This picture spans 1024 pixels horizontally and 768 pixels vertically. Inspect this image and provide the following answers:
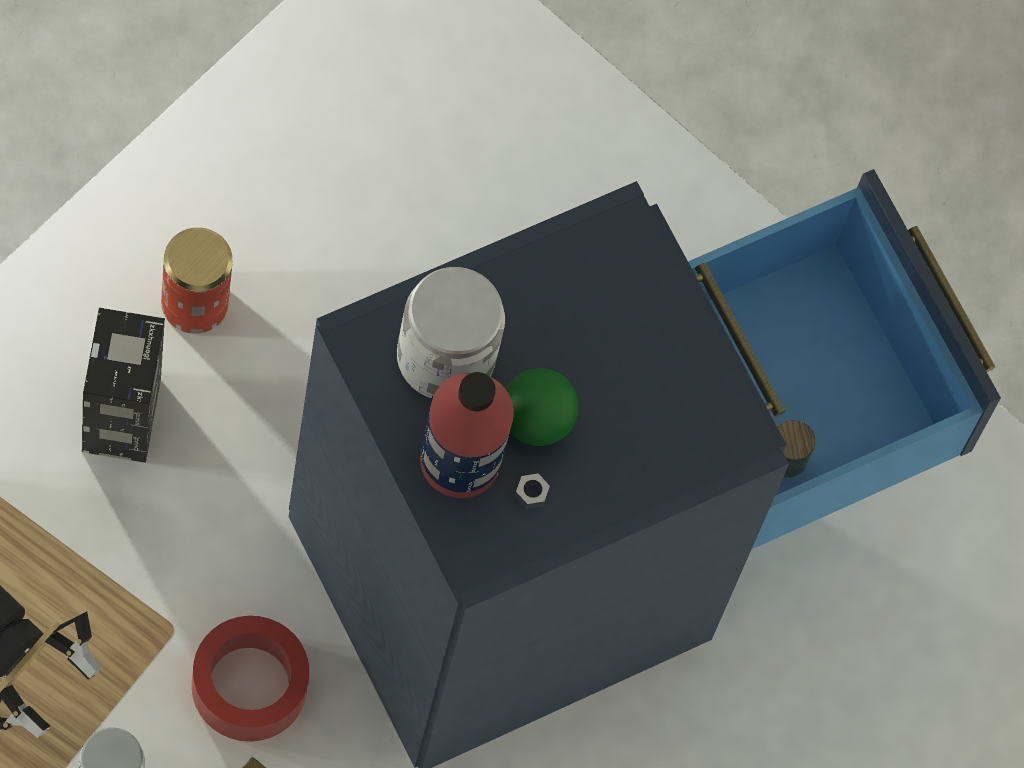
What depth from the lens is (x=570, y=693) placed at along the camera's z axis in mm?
4487

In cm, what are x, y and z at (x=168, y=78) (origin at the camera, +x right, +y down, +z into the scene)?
(-41.1, -36.5, 564.3)

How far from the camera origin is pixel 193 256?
4.52 meters

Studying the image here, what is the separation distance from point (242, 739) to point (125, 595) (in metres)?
0.18

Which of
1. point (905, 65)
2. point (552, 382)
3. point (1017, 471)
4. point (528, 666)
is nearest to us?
point (552, 382)

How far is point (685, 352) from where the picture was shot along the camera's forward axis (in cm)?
411.6

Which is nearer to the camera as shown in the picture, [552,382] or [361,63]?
[552,382]

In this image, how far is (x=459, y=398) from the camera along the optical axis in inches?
153.73

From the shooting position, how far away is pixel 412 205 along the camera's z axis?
4.70m

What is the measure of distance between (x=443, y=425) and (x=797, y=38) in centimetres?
190.6

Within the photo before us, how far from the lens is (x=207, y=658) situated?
446.2 cm

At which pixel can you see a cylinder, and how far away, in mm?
(797, 445), 4392 mm

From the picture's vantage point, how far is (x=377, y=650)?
442.7 centimetres

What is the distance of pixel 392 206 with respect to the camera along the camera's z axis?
469.3cm

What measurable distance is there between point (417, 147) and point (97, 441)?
1.504 feet

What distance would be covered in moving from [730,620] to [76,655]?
68.8cm

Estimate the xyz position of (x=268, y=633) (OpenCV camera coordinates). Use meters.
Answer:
(-0.231, 0.237, 4.476)

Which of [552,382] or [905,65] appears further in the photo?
[905,65]
